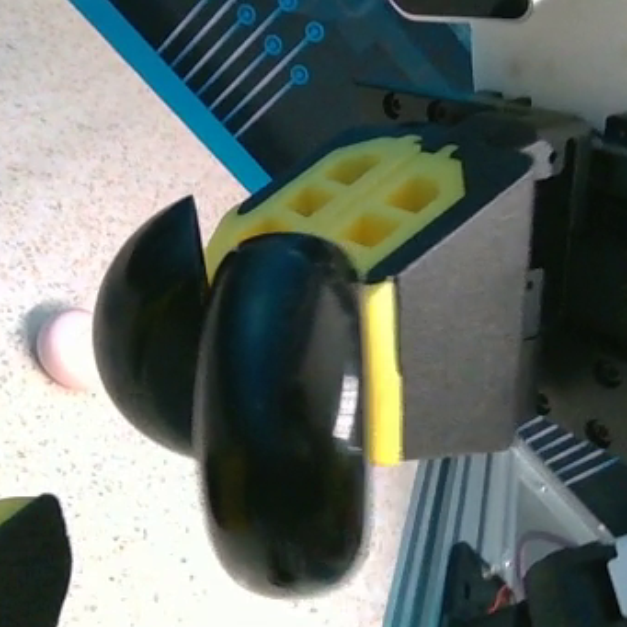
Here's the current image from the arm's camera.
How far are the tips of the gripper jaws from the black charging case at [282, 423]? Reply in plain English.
The black charging case at [282, 423] lies roughly 0.7 in from the fingertips.
